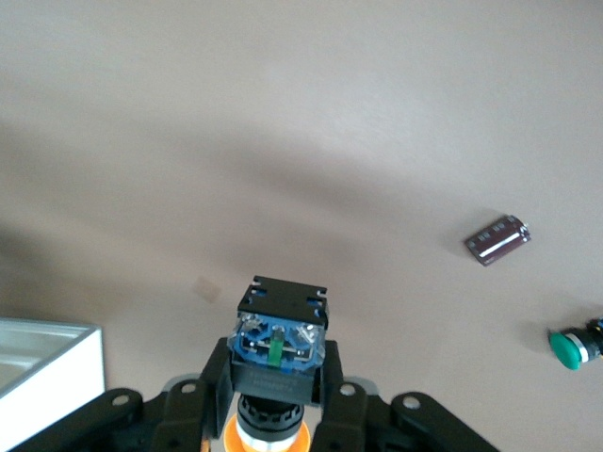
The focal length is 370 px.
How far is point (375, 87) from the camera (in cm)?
35.2
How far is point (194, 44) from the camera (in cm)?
36.1
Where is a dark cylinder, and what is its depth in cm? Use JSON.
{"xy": [498, 240], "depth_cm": 34.9}
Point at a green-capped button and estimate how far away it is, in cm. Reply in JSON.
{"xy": [575, 347], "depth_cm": 36.5}
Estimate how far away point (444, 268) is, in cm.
38.7
